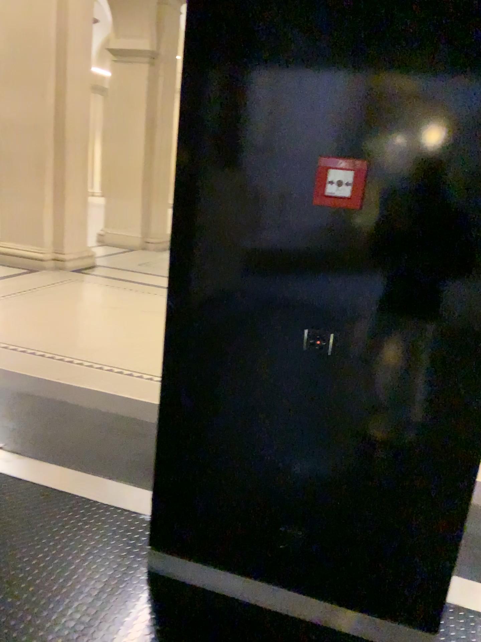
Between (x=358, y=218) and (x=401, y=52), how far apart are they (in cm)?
43

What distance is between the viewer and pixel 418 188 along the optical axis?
144cm

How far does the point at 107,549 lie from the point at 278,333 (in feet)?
3.70

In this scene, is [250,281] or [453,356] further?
[250,281]

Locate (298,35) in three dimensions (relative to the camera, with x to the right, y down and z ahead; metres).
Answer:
(0.16, -0.75, 1.44)

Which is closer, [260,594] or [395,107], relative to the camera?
[395,107]

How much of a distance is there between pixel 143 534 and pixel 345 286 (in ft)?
4.40

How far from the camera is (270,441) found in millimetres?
1742

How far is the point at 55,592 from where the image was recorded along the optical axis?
6.05 ft

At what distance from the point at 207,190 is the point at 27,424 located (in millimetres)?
1932

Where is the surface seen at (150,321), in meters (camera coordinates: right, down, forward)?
(-0.81, 0.06, 4.86)

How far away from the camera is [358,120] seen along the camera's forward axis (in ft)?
4.76

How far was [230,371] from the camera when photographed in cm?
173

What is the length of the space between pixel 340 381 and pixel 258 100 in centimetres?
86

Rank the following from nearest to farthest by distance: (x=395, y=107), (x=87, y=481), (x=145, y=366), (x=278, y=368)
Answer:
(x=395, y=107) < (x=278, y=368) < (x=87, y=481) < (x=145, y=366)

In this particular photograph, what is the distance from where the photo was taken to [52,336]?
4.30 m

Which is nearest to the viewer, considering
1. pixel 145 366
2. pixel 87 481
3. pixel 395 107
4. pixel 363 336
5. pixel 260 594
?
pixel 395 107

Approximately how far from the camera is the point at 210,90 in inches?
60.8

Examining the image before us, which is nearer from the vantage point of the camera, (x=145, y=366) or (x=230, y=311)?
(x=230, y=311)

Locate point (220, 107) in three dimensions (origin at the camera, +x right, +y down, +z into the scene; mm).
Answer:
(-56, -599, 1552)

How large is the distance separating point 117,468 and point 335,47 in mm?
2031

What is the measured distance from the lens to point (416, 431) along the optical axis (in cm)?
159

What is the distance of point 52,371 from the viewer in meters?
3.66
